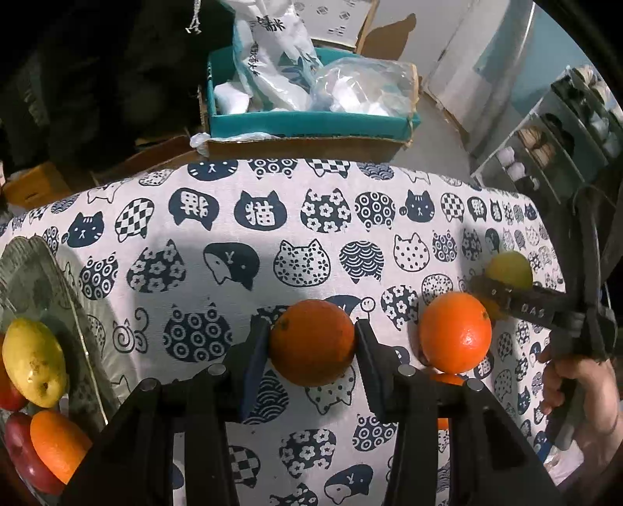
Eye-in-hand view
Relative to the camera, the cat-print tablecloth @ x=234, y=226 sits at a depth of 160 mm.
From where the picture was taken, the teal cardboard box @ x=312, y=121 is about 284 mm away.
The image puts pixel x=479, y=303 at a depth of 149 mm.
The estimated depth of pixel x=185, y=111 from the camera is 400 mm.
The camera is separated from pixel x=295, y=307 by 116 mm.
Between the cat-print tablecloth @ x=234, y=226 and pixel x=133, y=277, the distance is 78 mm.
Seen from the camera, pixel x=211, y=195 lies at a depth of 161 mm.
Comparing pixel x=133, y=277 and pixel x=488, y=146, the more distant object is pixel x=488, y=146.
